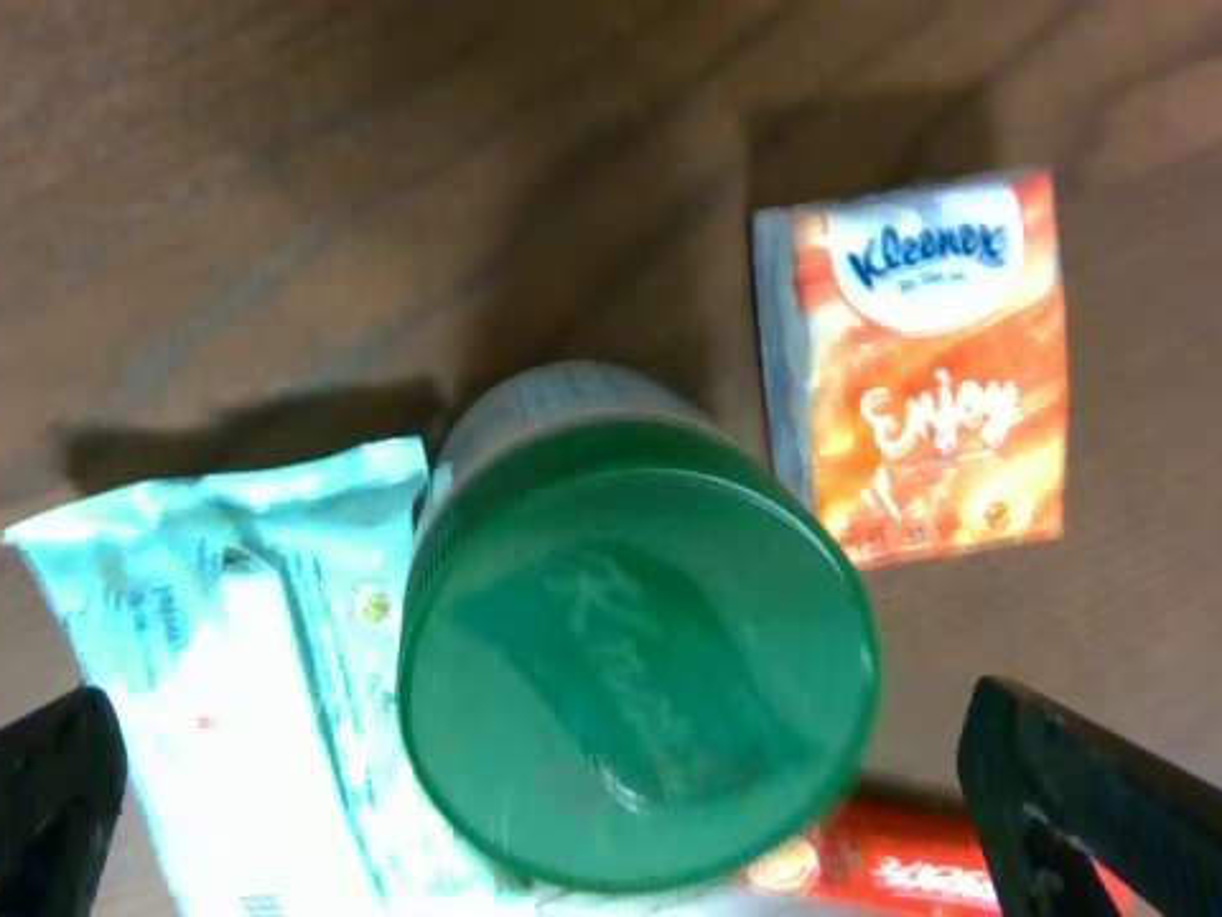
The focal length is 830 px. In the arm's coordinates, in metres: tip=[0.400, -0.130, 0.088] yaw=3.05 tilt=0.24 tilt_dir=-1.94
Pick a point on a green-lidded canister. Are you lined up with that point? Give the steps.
Green-lidded canister: at (640, 658)
Going straight down, the gripper lands at: (518, 692)
Gap right in the picture: about 0.017 m
Gap up in the picture: about 0.005 m
Picture right, in the arm's axes = (cos(yaw), sin(yaw)) = (cos(3.05), sin(3.05)) = (-0.996, 0.091)
Picture up, in the arm's axes = (-sin(yaw), cos(yaw)) = (-0.091, -0.996)
Move = gap right * picture right + gap up * picture up = 0.017 * (-0.996, 0.091) + 0.005 * (-0.091, -0.996) = (-0.017, -0.003) m
Goal = tip + move = (0.400, -0.130) + (-0.017, -0.003) = (0.383, -0.133) m
Distance to move = sqrt((-0.017)^2 + (-0.003)^2) = 0.017 m
Lined up (within 0.02 m)? 0.017 < 0.02, so yes
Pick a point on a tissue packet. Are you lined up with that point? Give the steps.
Tissue packet: at (910, 301)
Going straight down, the gripper lands at: (518, 692)
Gap right in the picture: about 0.075 m
Gap up in the picture: about 0.051 m
Picture right, in the arm's axes = (cos(yaw), sin(yaw)) = (cos(3.05), sin(3.05)) = (-0.996, 0.091)
Picture up, in the arm's axes = (-sin(yaw), cos(yaw)) = (-0.091, -0.996)
Move = gap right * picture right + gap up * picture up = 0.075 * (-0.996, 0.091) + 0.051 * (-0.091, -0.996) = (-0.079, -0.044) m
Goal = tip + move = (0.400, -0.130) + (-0.079, -0.044) = (0.321, -0.174) m
Distance to move = sqrt((-0.079)^2 + (-0.044)^2) = 0.090 m
Lined up (within 0.02 m)? 0.090 >= 0.02, so no
